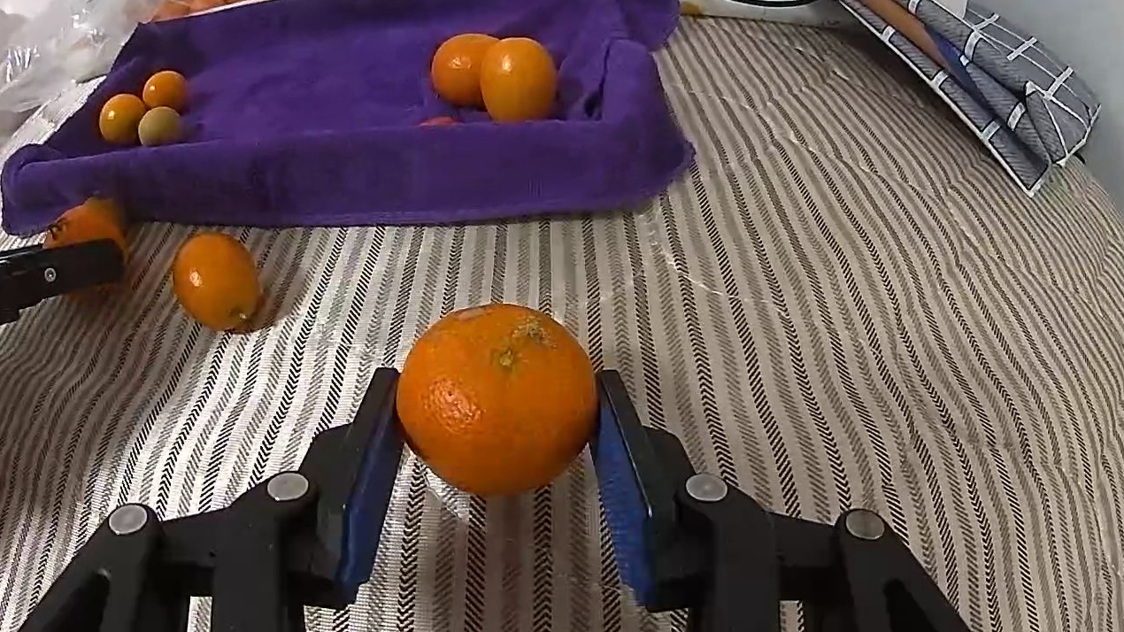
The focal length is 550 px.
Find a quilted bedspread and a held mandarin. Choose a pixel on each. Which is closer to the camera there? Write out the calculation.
Quilted bedspread: at (841, 352), depth ≈ 14.8 cm
Held mandarin: at (497, 398), depth ≈ 9.5 cm
Depths: 9.5 < 14.8
Closer to the camera: held mandarin
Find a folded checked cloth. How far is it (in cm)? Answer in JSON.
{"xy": [929, 34], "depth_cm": 21.7}
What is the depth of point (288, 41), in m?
0.358
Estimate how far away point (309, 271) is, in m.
0.196
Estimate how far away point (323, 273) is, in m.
0.194
